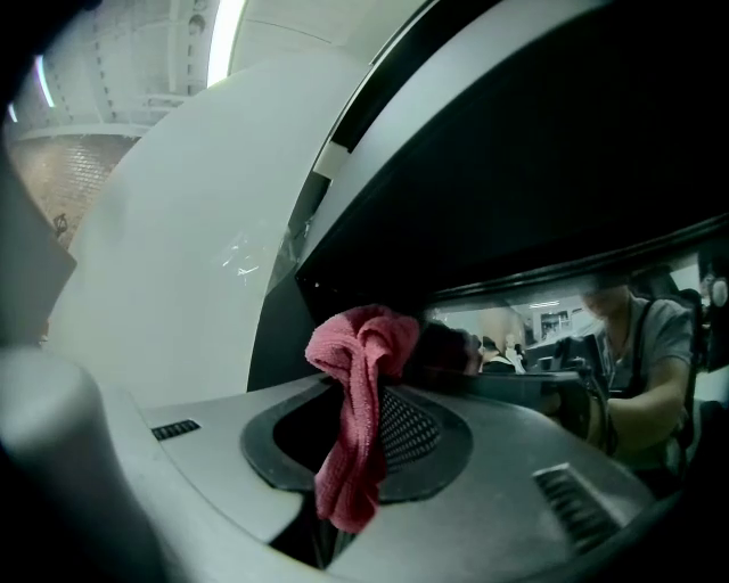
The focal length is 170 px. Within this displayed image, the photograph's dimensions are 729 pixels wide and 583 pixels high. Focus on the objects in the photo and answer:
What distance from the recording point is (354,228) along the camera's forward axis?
67 millimetres

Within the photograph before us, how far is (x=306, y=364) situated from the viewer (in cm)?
12.6

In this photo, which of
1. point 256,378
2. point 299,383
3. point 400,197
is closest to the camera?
point 400,197

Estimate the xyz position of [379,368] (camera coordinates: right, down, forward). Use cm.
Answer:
(1.0, 4.5, 9.2)

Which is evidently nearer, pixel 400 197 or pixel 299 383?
pixel 400 197

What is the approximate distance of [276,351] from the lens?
121 mm

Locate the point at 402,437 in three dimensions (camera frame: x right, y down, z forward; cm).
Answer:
(2.0, 7.4, 6.9)

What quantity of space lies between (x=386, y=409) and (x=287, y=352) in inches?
3.29

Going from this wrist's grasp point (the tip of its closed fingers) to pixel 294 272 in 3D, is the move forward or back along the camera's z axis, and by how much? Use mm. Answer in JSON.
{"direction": "forward", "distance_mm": 28}

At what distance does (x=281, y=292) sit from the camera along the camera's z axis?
13.0cm

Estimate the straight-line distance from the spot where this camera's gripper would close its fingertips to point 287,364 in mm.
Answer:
53

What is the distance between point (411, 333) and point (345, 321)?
0.136 feet

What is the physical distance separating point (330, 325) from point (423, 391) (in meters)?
0.062

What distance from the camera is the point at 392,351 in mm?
94

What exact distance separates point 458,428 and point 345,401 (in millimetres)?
66

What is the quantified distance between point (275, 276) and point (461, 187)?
0.444ft

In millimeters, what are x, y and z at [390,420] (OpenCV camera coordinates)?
(16, 72, 81)

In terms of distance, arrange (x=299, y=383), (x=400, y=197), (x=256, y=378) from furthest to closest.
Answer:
(x=256, y=378), (x=299, y=383), (x=400, y=197)

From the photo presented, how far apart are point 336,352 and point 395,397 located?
0.039 meters

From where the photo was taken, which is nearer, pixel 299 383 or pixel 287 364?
pixel 299 383

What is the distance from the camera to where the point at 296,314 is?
0.429ft

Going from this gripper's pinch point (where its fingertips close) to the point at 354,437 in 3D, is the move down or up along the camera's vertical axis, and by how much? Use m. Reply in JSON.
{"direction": "down", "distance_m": 0.036}

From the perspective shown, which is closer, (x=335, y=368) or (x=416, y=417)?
(x=416, y=417)

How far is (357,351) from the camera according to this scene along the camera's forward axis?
88mm

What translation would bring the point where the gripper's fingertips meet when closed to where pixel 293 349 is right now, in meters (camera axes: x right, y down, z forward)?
(-0.046, -0.007, 0.019)

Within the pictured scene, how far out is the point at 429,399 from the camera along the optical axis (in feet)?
0.220

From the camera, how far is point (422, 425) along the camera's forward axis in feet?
0.194
